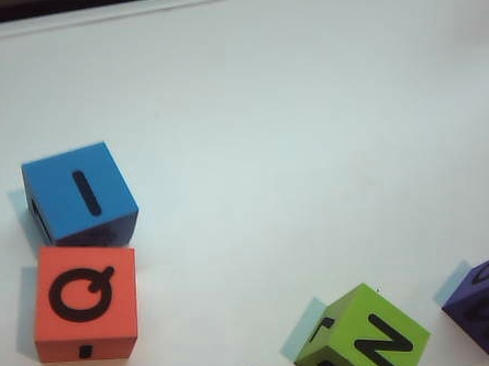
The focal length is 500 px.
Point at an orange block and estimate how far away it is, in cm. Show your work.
Position in the image: (87, 287)
Opposite edges: (86, 247), (86, 358)
Apparent size = 358 − 247 = 111 px
Actual size ≈ 6.3 cm
Distance = focal length × actual size ÷ apparent size = 500 × 6.3 ÷ 111 = 28.4 cm
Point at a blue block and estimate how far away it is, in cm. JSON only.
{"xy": [81, 204], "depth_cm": 28.2}
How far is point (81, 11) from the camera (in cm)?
41.1
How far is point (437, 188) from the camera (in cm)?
42.7
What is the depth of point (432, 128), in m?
0.457
